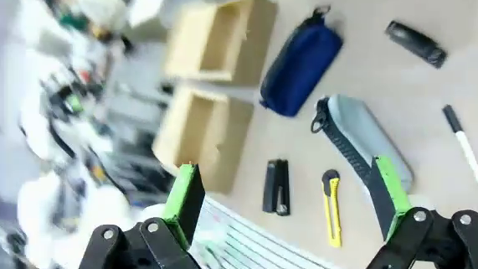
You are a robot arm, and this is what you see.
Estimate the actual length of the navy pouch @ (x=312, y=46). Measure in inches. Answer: around 8.0 inches
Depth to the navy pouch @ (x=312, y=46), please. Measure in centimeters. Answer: around 60.3 centimeters
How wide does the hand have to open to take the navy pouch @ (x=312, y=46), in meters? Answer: around 0.099 meters
